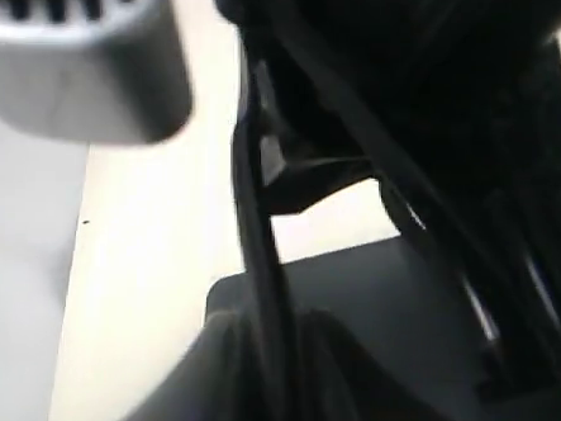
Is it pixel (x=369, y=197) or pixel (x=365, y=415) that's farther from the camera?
Pixel (x=369, y=197).

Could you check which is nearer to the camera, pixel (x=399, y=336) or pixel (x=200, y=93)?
Pixel (x=399, y=336).

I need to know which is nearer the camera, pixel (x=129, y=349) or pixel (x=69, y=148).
Pixel (x=129, y=349).

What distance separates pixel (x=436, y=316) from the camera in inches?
9.1 in.

